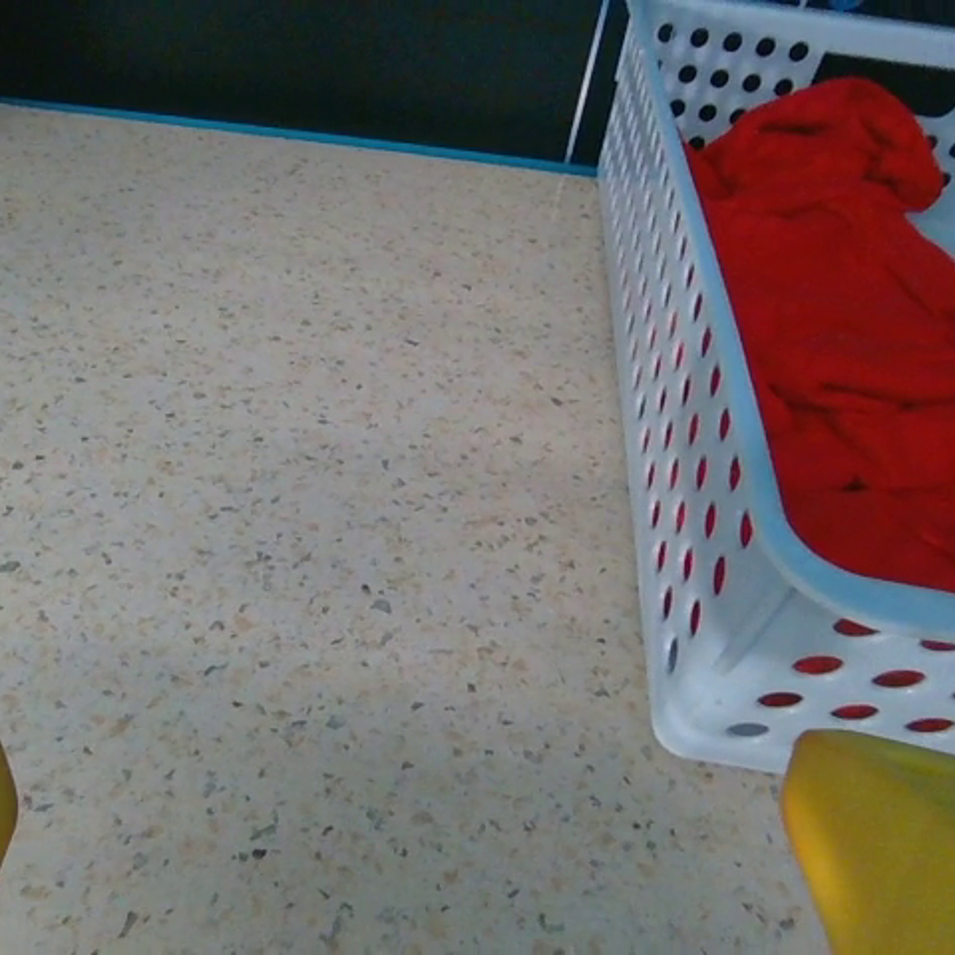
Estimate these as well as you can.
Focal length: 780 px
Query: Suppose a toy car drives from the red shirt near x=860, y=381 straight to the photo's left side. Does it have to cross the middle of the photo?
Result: yes
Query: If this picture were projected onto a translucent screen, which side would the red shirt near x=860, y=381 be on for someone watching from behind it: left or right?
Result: left
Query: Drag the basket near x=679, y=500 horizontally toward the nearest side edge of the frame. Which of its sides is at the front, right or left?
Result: right
